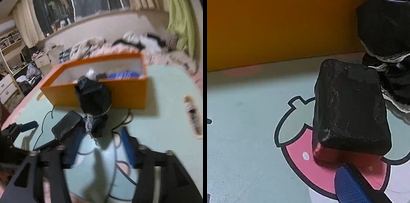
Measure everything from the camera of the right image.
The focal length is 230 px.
Input: Estimate depth: point <316, 41>.
Output: The depth is 18.1 cm.
Input: Hey, which is nearer the camera, point <223, 154> or point <391, 99>?
Output: point <223, 154>
Input: how far away is the orange box at <256, 27> from the camera in this shot
Output: Its depth is about 14.6 cm.
Input: I'm trying to tell which is farther from the camera, point <330, 12> or point <269, 169>.
Output: Looks like point <330, 12>.
Input: Find the depth of point <251, 123>.
Output: Looks like 13.8 cm.
Input: Is point <292, 123> out past 10 cm from the camera? Yes or no?
Output: yes
Input: Give me the direct distance from the orange box at <256, 27> to point <292, 123>.
Output: About 6.6 cm, straight-line.
